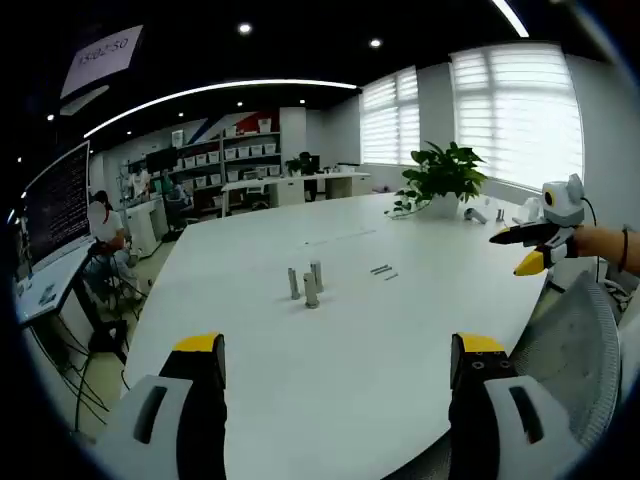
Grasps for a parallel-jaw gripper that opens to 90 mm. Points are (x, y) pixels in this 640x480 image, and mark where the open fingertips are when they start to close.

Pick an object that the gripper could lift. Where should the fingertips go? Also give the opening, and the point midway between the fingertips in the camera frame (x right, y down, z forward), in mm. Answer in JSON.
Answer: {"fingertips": [[294, 289], [328, 289]], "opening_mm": 61, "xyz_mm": [-41, 81, 361]}

